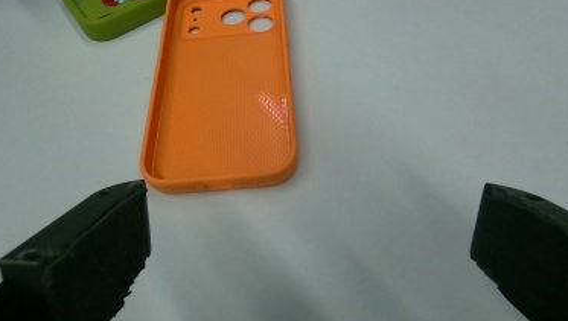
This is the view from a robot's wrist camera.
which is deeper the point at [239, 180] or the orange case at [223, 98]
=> orange case at [223, 98]
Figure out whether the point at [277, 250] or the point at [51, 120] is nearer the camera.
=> point at [277, 250]
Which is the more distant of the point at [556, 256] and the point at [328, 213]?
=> point at [328, 213]
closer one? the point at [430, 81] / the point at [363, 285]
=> point at [363, 285]
